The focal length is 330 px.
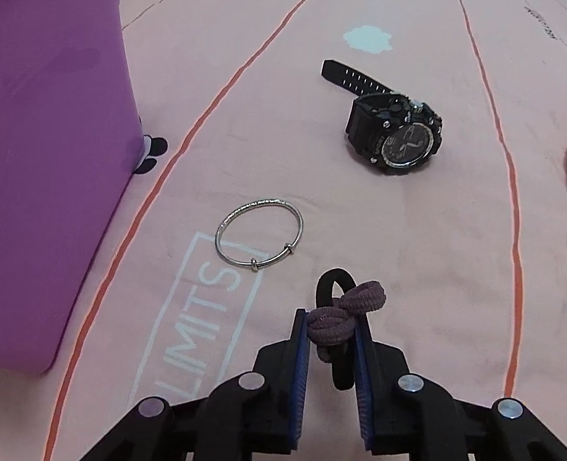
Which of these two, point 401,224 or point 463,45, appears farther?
point 463,45

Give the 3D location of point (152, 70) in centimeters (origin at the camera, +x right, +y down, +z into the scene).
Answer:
(-14.6, -17.0, 30.2)

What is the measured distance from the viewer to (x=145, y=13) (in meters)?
0.41

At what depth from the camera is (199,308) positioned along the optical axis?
173 mm

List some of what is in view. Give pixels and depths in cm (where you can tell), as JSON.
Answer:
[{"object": "purple plastic bin", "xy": [11, 147]}, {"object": "black wristwatch", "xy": [392, 131], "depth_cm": 19.3}, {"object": "thin silver bracelet", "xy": [258, 232]}]

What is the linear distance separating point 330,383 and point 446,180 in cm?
16.3

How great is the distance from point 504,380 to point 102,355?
23.2 cm

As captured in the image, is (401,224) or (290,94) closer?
(401,224)

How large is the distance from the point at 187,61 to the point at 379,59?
204 millimetres

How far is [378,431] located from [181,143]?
23.3 centimetres

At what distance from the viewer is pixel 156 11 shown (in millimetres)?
407

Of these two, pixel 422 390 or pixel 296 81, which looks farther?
pixel 296 81

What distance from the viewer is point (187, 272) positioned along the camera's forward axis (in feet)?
0.60

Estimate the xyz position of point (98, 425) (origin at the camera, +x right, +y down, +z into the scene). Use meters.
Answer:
(-0.107, 0.105, 0.136)

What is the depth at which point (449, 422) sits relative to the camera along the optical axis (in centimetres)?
5.8

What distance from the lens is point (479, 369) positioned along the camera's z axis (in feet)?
0.48

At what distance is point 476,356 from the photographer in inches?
5.94

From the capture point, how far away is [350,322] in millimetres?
107
